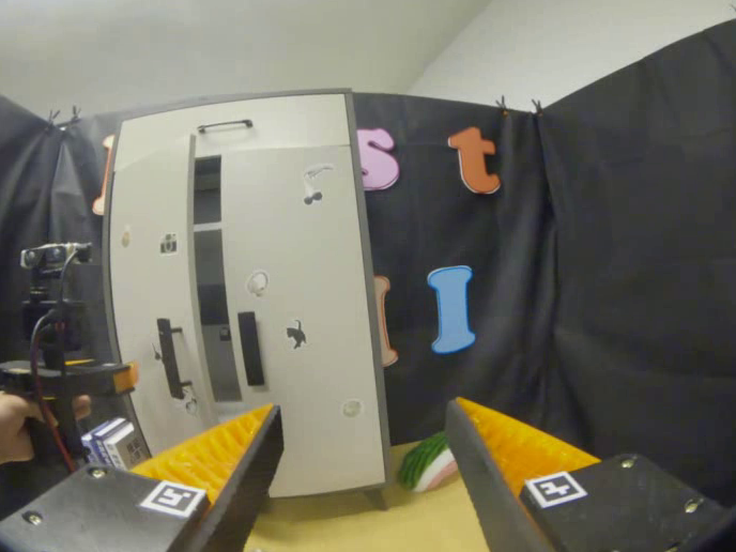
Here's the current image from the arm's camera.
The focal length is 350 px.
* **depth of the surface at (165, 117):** 57.7 cm.
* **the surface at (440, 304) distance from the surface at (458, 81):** 172.9 cm.
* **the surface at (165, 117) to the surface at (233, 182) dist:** 26.1 cm.
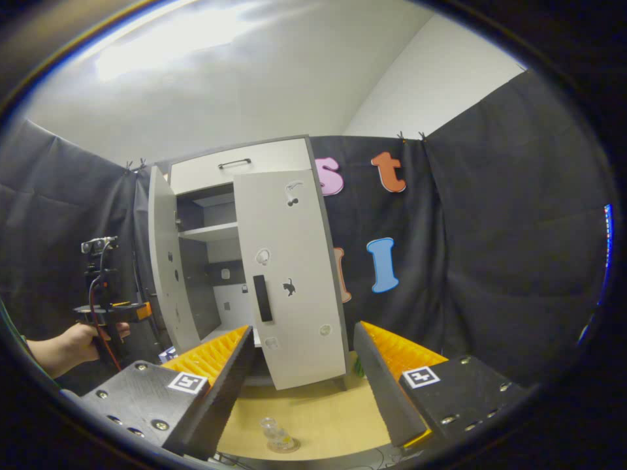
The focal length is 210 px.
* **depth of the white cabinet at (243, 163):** 65.2 cm.
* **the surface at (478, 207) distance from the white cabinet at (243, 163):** 114.0 cm.
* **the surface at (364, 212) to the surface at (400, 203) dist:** 23.4 cm.
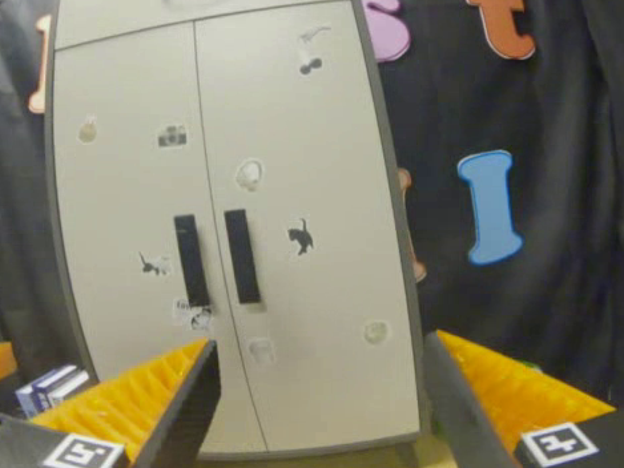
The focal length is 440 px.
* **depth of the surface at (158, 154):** 59.5 cm.
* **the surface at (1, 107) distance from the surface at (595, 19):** 175.5 cm.
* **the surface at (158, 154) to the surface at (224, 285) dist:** 23.9 cm.
